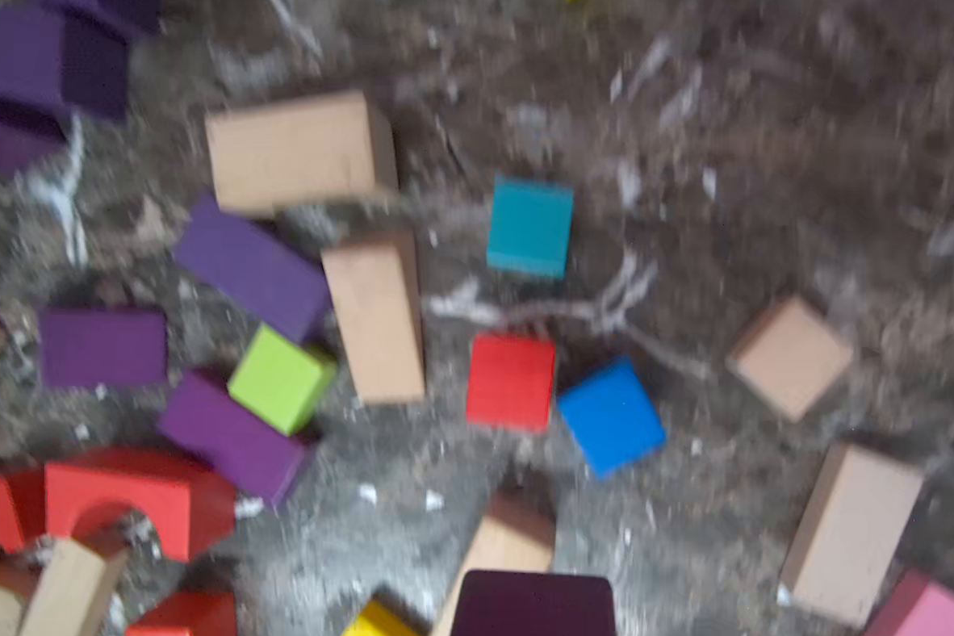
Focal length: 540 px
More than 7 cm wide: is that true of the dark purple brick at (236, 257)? No
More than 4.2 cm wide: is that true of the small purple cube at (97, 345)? No
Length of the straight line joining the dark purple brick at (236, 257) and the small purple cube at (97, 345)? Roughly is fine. 7 cm
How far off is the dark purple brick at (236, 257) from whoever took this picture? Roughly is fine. 21 cm
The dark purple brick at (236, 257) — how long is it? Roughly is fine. 6 cm
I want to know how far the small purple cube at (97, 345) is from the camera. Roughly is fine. 22 cm
